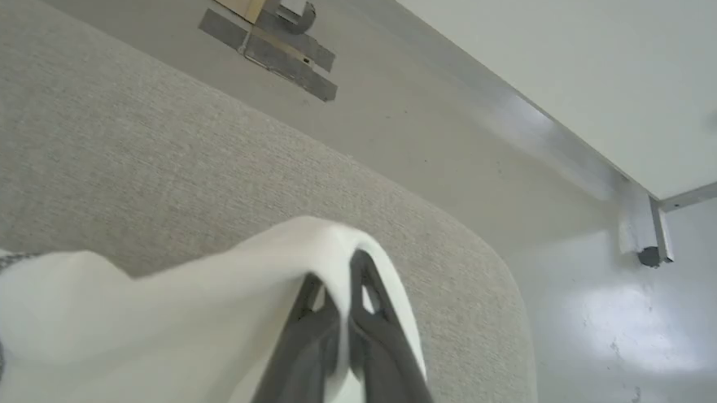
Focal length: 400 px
The surface at <586, 55> and the surface at <706, 280>: distance, in centimeters? A rough figure will do. Format: JSON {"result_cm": 104}
what is distance of the surface at <586, 55> to the camera
I need it in centimeters. A rough figure will do. Format: JSON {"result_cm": 81}
What distance separates the surface at <525, 195> from the camera, in centimeters? A rough figure will do. Format: JSON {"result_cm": 95}
